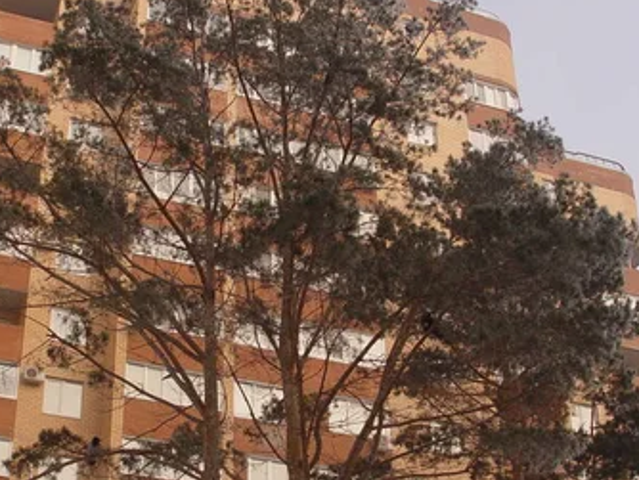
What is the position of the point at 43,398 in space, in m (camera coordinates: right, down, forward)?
(-6.41, 3.68, 30.52)

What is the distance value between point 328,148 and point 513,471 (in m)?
6.94

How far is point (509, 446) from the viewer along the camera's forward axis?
16870 millimetres

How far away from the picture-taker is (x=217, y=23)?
18661 mm

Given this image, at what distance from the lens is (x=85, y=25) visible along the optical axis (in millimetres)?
17825

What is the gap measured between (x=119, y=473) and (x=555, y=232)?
8006 millimetres

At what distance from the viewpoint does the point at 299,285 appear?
17586mm

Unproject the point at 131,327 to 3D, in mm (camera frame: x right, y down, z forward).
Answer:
(-2567, 1198, 17996)

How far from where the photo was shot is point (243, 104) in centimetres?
1973

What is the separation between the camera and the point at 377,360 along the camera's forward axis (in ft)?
63.4

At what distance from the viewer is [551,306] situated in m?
16.5

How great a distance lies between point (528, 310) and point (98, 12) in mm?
6863

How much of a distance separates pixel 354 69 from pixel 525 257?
12.3 feet

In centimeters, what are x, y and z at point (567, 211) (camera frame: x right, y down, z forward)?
(314, -36, 1699)

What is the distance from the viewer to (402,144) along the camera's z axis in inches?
741

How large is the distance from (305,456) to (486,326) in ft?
9.53

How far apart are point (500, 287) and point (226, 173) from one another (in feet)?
14.3

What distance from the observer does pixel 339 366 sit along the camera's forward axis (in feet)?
98.8
